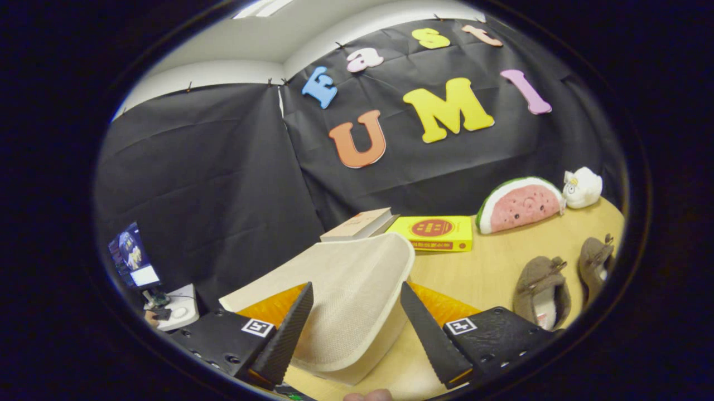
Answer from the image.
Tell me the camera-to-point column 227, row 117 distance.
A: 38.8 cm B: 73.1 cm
B
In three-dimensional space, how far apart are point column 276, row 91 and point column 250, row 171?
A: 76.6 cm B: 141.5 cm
A
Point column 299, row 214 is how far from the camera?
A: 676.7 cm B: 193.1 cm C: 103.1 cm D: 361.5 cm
C
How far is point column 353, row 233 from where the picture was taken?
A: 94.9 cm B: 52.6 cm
B
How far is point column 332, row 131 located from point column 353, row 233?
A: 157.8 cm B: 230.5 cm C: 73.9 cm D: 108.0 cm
C
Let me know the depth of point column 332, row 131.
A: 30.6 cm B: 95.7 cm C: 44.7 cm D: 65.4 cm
B
